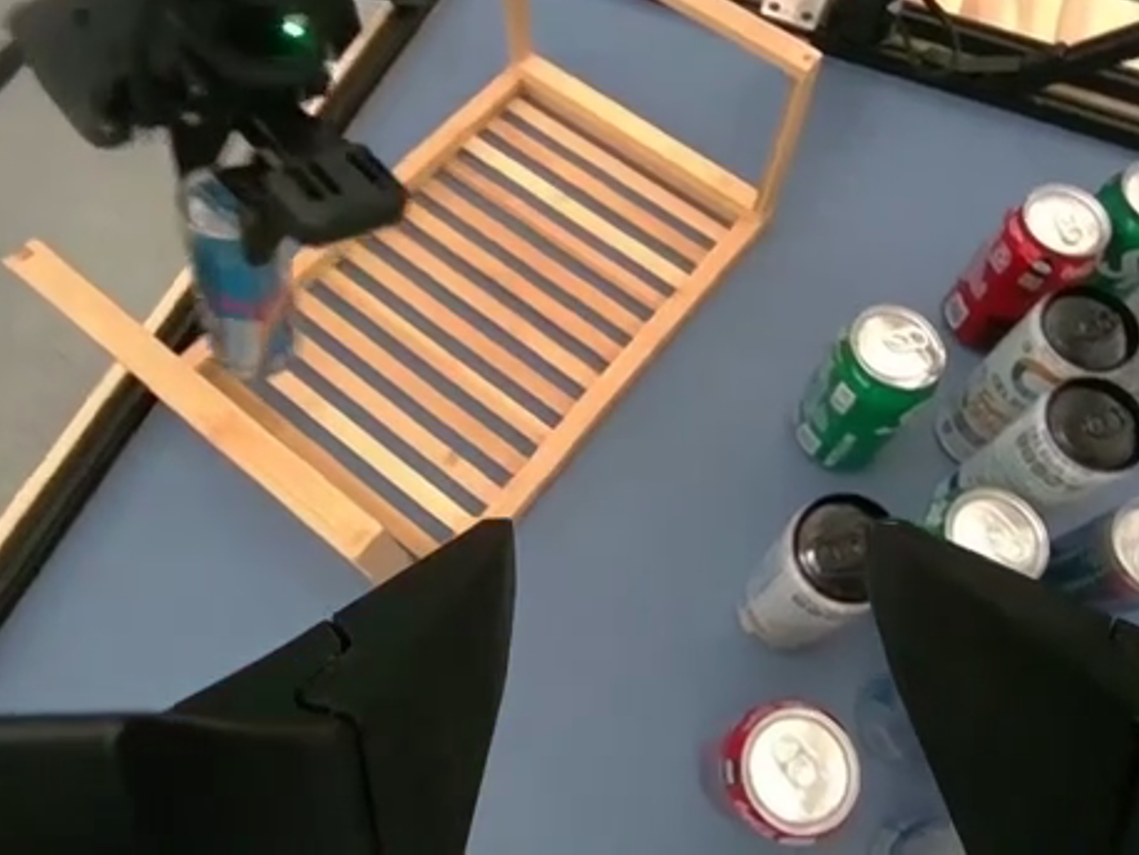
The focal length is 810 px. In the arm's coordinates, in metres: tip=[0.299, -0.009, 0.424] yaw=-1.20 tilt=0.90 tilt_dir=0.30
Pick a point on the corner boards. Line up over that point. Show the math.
Corner boards: pixel (190, 393)
Where the gripper would land: (578, 823)
Offset right in the image ≈ -0.196 m
Offset up in the image ≈ 0.169 m
Image right, in the arm's axes = (cos(yaw), sin(yaw)) = (cos(-1.20), sin(-1.20)) = (0.362, -0.932)
Image up, in the arm's axes = (-sin(yaw), cos(yaw)) = (0.932, 0.362)
Move = offset right × image right + offset up × image up = -0.196 × (0.362, -0.932) + 0.169 × (0.932, 0.362) = (0.087, 0.244) m
New position = tip + move = (0.299, -0.009) + (0.087, 0.244) = (0.386, 0.235) m
Distance to move = √(0.087² + 0.244²) = 0.259 m
Lined up to begin with (within 0.02 m)? 0.259 ≥ 0.02, so no
